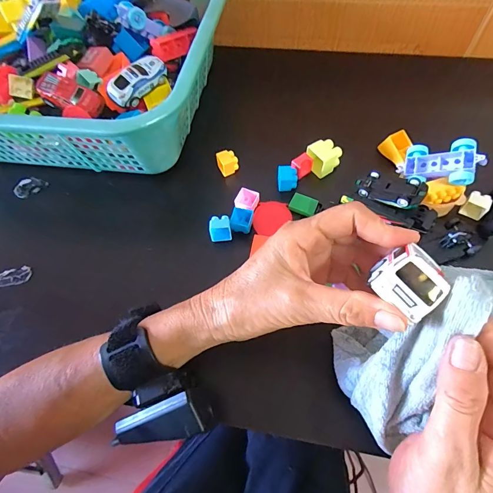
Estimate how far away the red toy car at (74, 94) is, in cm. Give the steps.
Edge pixels: (38, 79), (100, 112)
Physical span ≈ 7.1 cm
Apparent span = √((100 - 38)² + (112 - 79)²) = 70 px
Focal length ≈ 330 px
Distance = focal length · physical span / apparent span = 330 · 7.1 / 70 = 33.5 cm
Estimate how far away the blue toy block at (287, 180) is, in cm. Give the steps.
Edge pixels: (287, 165), (287, 192)
Physical span ≈ 2.9 cm
Apparent span = 192 - 165 = 27 px
Distance = focal length · physical span / apparent span = 330 · 2.9 / 27 = 35.4 cm
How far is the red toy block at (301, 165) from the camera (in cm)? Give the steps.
Edge pixels: (293, 168), (310, 156)
Physical span ≈ 2.3 cm
Apparent span = √((310 - 293)² + (168 - 156)²) = 21 px
Distance = focal length · physical span / apparent span = 330 · 2.3 / 21 = 36.1 cm
